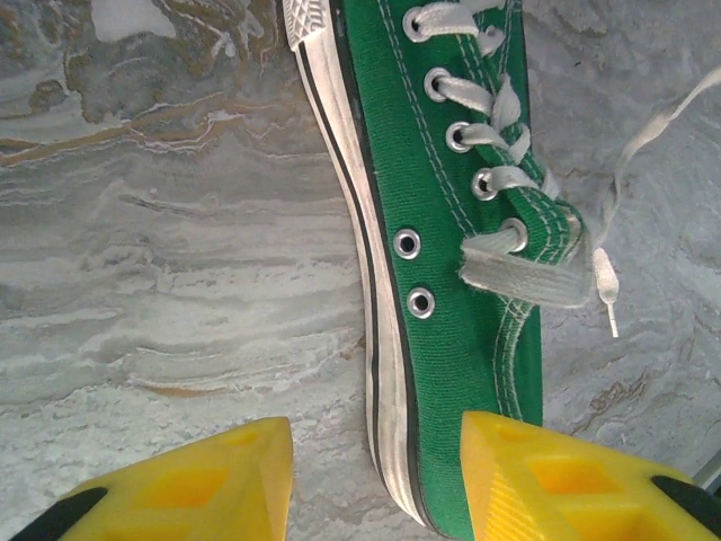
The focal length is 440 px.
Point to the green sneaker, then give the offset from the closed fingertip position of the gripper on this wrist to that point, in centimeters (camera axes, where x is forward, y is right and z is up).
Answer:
[451,283], offset (3.5, 2.3, 3.1)

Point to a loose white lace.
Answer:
(652, 130)

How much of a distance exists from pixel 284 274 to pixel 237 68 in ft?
0.225

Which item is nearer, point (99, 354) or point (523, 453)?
point (523, 453)

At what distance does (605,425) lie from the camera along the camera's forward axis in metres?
0.232

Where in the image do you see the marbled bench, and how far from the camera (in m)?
(170, 249), 0.133 m

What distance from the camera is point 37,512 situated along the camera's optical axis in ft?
0.388

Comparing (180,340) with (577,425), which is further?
(577,425)

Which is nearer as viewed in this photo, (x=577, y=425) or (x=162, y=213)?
(x=162, y=213)

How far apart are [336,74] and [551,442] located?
4.49 inches

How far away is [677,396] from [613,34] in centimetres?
21.2

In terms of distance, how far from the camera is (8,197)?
115 mm

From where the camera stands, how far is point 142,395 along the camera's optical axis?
13.0 cm

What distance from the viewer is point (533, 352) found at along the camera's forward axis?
0.160m

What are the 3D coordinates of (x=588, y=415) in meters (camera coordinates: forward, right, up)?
(0.225, 0.114, -0.074)

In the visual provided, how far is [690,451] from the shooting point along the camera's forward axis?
271 mm

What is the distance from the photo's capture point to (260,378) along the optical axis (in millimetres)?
147

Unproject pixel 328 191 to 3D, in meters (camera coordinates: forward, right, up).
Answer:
(0.157, -0.013, 0.028)

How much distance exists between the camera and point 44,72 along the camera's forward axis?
11.8 cm

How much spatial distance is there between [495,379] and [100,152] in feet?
0.434
